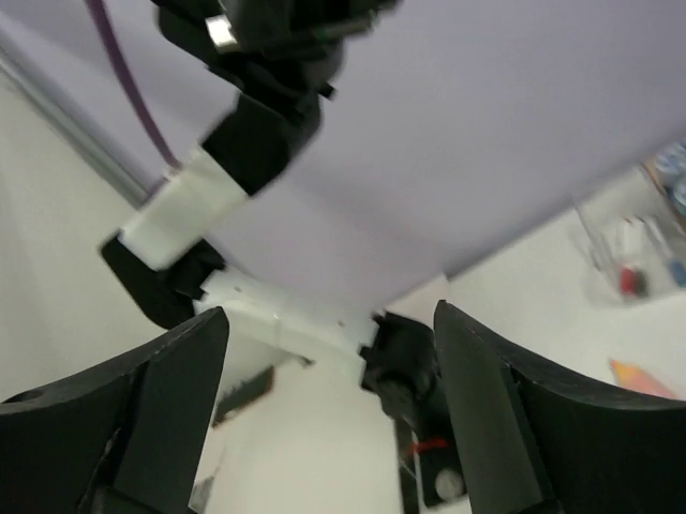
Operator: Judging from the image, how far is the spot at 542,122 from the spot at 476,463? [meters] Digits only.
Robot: 0.604
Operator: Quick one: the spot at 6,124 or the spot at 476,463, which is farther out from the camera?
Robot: spot at 6,124
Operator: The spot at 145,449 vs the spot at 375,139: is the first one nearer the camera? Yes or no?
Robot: Yes
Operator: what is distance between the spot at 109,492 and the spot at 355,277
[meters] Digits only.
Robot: 0.670
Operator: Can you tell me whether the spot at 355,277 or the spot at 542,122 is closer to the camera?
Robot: spot at 542,122
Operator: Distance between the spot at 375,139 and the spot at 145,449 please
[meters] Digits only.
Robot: 0.587
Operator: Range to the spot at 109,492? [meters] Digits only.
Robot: 0.075
